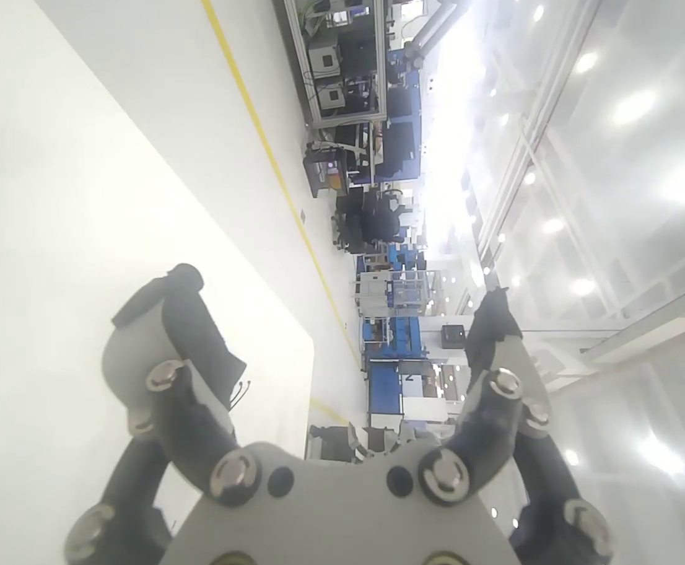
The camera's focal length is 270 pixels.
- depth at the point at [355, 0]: 8 feet
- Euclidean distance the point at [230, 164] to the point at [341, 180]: 5 feet
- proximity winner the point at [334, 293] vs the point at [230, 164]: the point at [230, 164]
